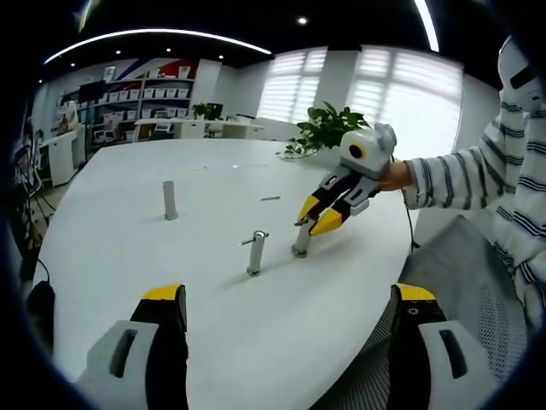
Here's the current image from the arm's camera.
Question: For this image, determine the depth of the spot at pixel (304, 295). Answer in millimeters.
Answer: It's roughly 210 millimeters from the lens.

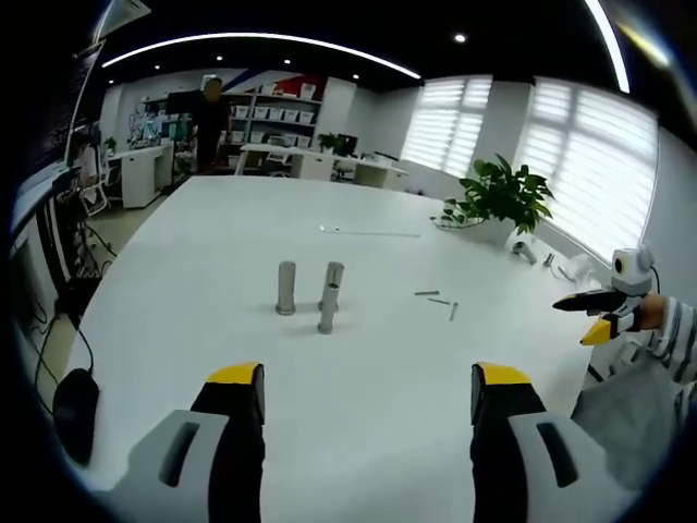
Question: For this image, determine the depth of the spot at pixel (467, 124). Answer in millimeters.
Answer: It's roughly 2698 millimeters from the lens.

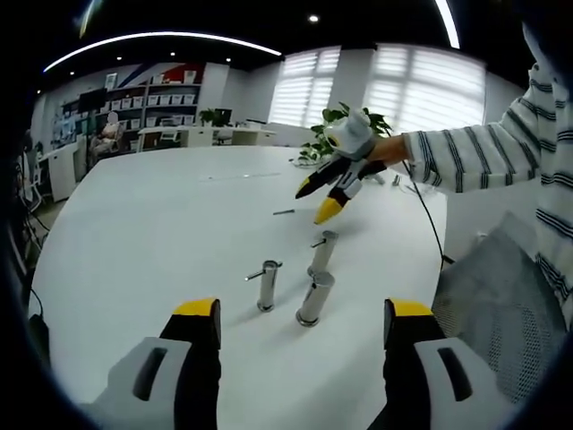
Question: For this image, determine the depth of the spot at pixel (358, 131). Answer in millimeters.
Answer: It's roughly 269 millimeters from the lens.

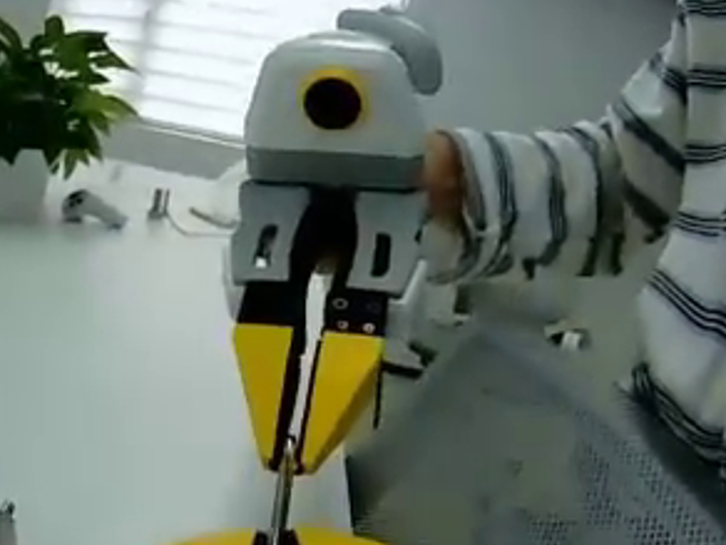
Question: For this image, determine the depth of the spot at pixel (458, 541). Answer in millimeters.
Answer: It's roughly 292 millimeters from the lens.

